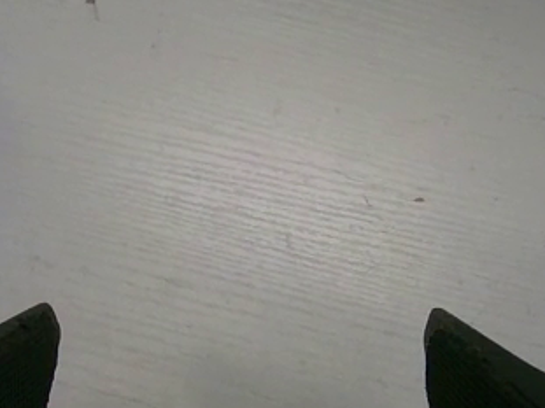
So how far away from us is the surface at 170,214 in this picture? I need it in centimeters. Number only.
25.9
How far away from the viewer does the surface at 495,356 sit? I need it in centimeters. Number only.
11.3
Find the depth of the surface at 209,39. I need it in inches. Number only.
10.8
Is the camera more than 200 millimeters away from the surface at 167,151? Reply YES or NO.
YES.
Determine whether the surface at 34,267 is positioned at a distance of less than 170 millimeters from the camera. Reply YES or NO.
NO.
